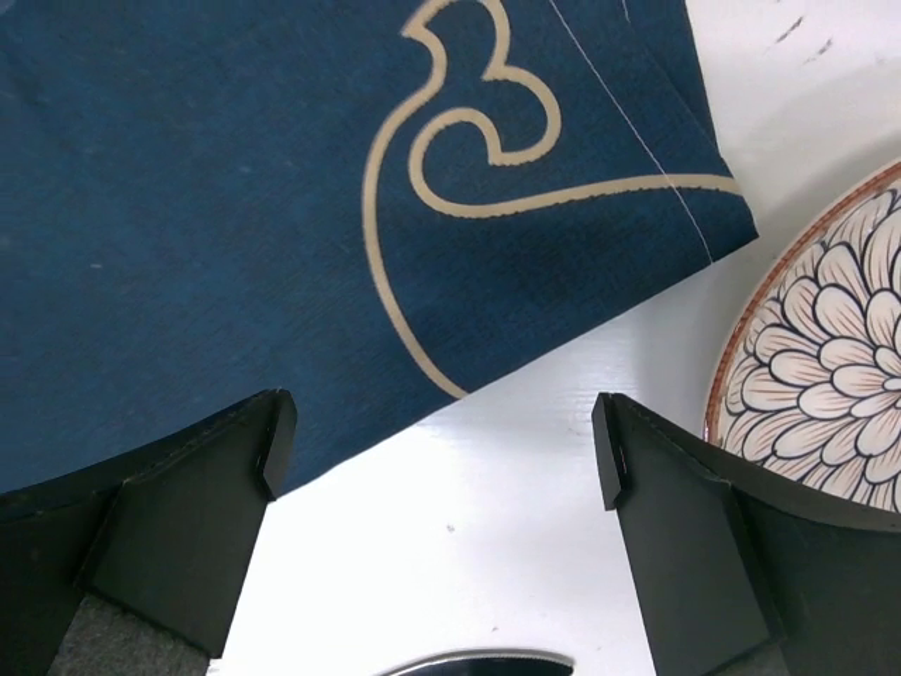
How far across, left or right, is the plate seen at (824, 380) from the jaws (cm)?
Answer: right by 16.1 cm
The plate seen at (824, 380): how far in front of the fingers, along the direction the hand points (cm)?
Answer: 5.6 cm
